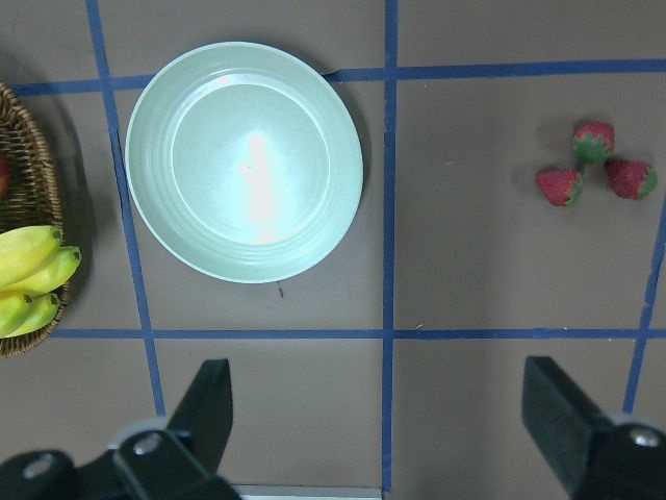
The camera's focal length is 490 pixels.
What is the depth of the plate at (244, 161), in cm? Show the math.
Actual size ~ 19.5 cm
Edges: (244, 43), (244, 281)
Apparent size = 281 - 43 = 238 px
Depth = focal length * actual size / apparent size = 490 * 19.5 / 238 = 40.1 cm
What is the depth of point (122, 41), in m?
0.394
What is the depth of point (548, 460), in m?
0.126
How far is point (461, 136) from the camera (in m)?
0.406
